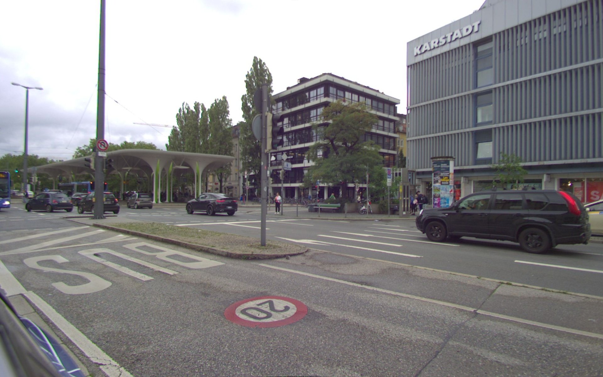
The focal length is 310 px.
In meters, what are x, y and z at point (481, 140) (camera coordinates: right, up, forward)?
(19.73, 4.87, 33.44)

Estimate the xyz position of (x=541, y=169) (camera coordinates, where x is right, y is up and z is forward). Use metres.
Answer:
(22.76, 1.63, 29.14)

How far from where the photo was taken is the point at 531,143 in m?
29.7

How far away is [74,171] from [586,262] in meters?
78.9

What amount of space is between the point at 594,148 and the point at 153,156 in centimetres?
4555

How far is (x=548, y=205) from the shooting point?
8122 millimetres

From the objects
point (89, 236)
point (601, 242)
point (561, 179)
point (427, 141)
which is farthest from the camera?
point (427, 141)

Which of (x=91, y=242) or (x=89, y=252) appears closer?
(x=89, y=252)

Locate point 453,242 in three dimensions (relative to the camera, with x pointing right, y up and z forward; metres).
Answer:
(4.90, -1.66, 9.81)

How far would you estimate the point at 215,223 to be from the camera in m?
16.0

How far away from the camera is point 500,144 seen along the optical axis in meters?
32.0

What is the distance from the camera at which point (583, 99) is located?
88.0 feet

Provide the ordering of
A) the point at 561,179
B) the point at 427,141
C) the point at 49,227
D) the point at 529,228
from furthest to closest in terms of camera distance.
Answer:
the point at 427,141 → the point at 561,179 → the point at 49,227 → the point at 529,228

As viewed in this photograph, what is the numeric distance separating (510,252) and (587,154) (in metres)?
25.9

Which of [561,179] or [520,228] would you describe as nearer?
[520,228]

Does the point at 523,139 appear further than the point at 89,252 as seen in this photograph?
Yes

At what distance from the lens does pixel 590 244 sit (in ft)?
24.8

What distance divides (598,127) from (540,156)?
4492 mm

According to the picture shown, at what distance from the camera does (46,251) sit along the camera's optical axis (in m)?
7.72

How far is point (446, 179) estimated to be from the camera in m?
21.2

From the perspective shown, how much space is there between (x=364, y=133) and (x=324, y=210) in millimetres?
6972

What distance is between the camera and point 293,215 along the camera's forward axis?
932 inches

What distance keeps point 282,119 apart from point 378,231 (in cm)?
791
